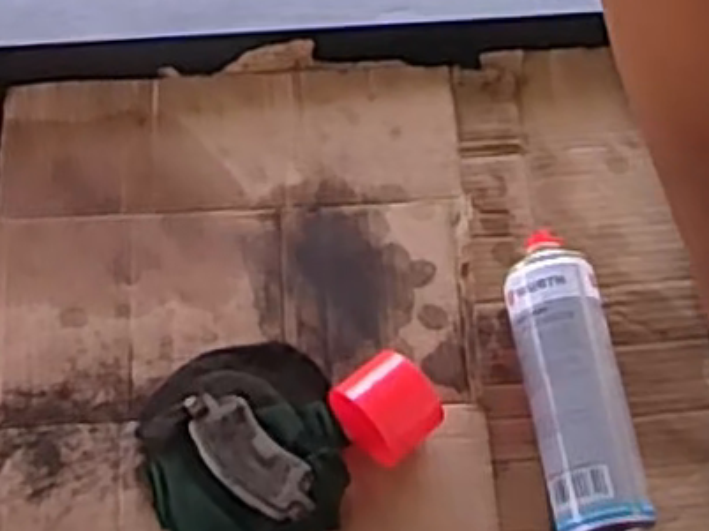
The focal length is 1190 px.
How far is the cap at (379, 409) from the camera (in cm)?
80.9
